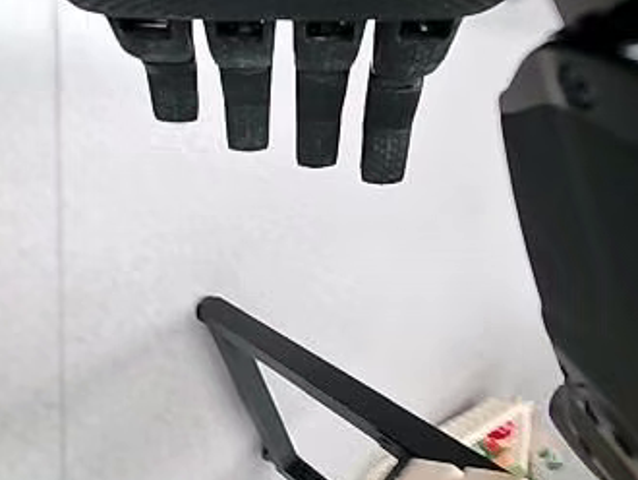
Could you estimate how far the point at (227, 240) is from the camera? I need it in cm. A rough figure will do. Digits only.
67

The point at (374, 246) is how far from the point at (45, 434)? I need it in cm. A rough figure will do. Digits only.
49

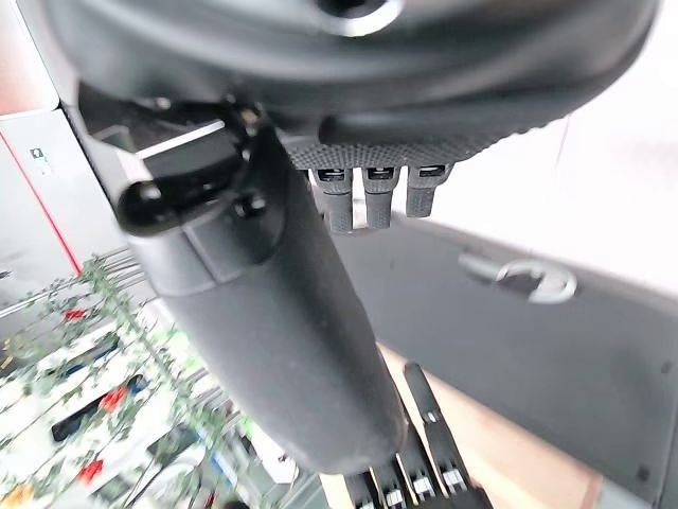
Could you estimate how far the point at (637, 389) is from the camera? I need it in cm. A rough figure will do. Digits only.
42

The point at (421, 255) is how far from the point at (565, 205)? I need it in cm. A rough figure will do. Digits only.
29

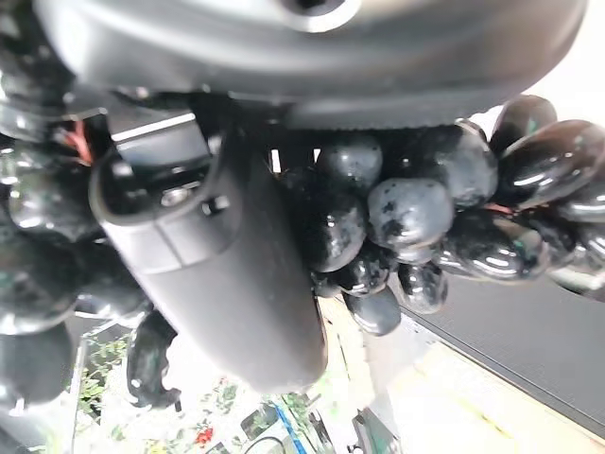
Could you estimate how far the point at (227, 305) is from the camera? I need it in cm. A rough figure will do. Digits only.
6

The point at (403, 260) is how far from the point at (227, 305)? I need it in cm. A rough figure will do. Digits only.
6

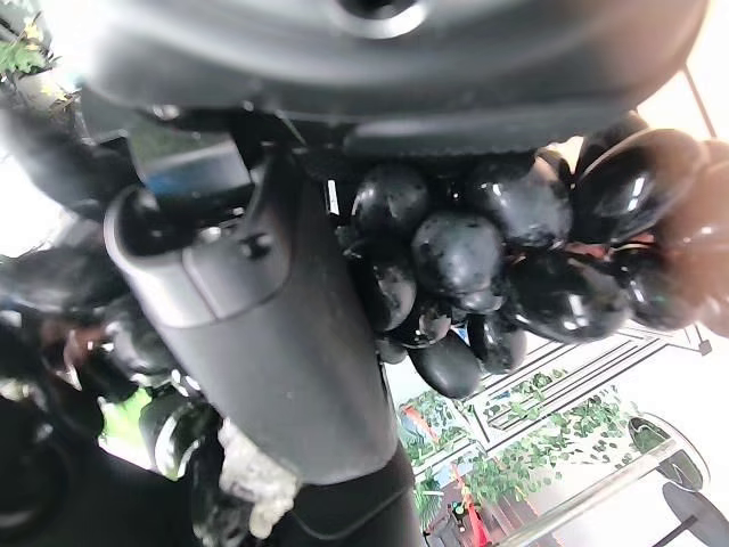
Could you estimate how far the point at (67, 499) is from the camera? I need it in cm. A rough figure will do. Digits only.
8

The point at (303, 380) is how far from the point at (494, 45)? I need it in cm. A rough figure will do. Digits only.
6

